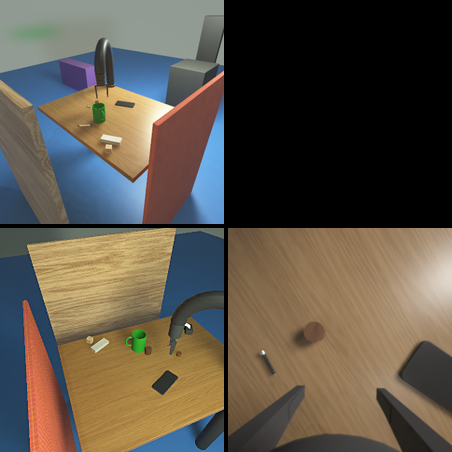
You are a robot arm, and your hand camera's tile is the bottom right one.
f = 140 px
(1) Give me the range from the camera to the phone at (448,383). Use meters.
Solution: 0.204 meters
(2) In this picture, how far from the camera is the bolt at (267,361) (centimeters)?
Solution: 20.5 centimeters
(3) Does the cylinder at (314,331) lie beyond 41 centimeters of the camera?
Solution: nope
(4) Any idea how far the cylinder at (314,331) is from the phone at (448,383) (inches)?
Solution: 8.3 inches
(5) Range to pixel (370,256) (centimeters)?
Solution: 20.6 centimeters
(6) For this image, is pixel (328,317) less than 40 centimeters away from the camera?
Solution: yep
